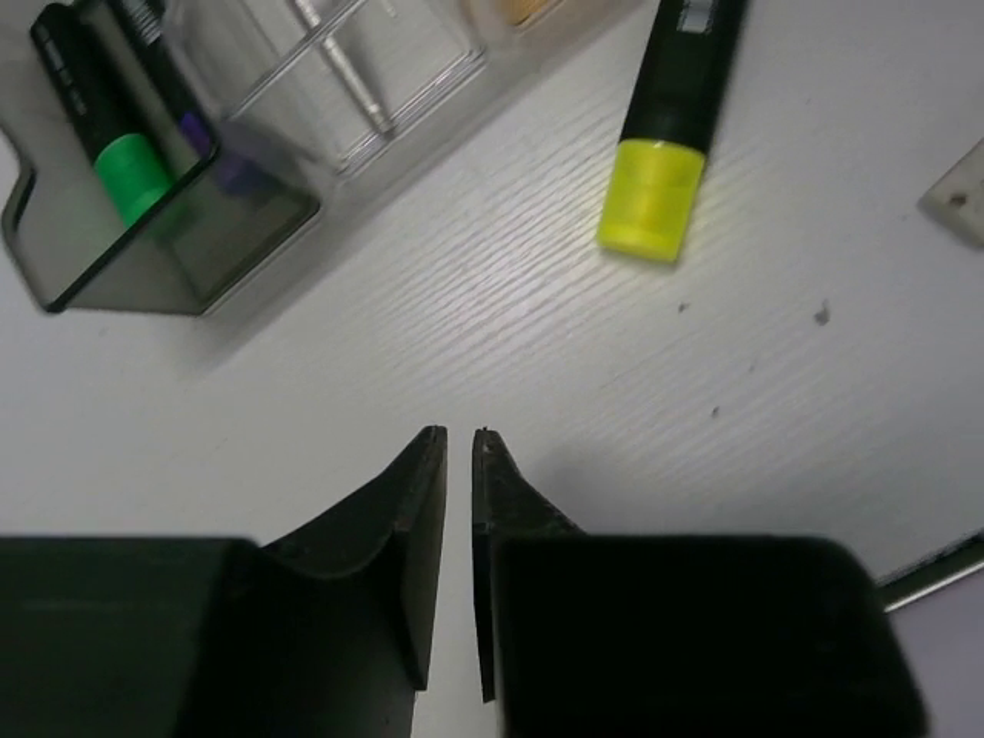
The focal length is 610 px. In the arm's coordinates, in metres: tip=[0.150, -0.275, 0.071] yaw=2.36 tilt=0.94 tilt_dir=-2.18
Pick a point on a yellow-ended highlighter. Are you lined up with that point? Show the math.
Yellow-ended highlighter: pixel (671, 122)
Where the gripper would land if lowered straight down: (458, 442)
Offset right in the image: about 0.054 m
Offset up in the image: about 0.093 m
Image right, in the arm's axes = (cos(yaw), sin(yaw)) = (cos(2.36), sin(2.36)) = (-0.710, 0.704)
Image up, in the arm's axes = (-sin(yaw), cos(yaw)) = (-0.704, -0.710)
Move = offset right * image right + offset up * image up = 0.054 * (-0.710, 0.704) + 0.093 * (-0.704, -0.710) = (-0.104, -0.028) m
Target = tip + move = (0.150, -0.275) + (-0.104, -0.028) = (0.046, -0.303) m
Length of the move = sqrt((-0.104)^2 + (-0.028)^2) = 0.108 m
Lined up (within 0.02 m)? 0.108 >= 0.02, so no
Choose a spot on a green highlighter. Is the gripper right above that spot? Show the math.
Green highlighter: pixel (94, 96)
Where the gripper would land if lowered straight down: (458, 442)
Offset right in the image: about -0.164 m
Offset up in the image: about 0.131 m
Image right, in the arm's axes = (cos(yaw), sin(yaw)) = (cos(2.36), sin(2.36)) = (-0.710, 0.704)
Image up, in the arm's axes = (-sin(yaw), cos(yaw)) = (-0.704, -0.710)
Move = offset right * image right + offset up * image up = -0.164 * (-0.710, 0.704) + 0.131 * (-0.704, -0.710) = (0.024, -0.208) m
Target = tip + move = (0.150, -0.275) + (0.024, -0.208) = (0.174, -0.483) m
Length of the move = sqrt(0.024^2 + (-0.208)^2) = 0.209 m
Lined up (within 0.02 m)? 0.209 >= 0.02, so no
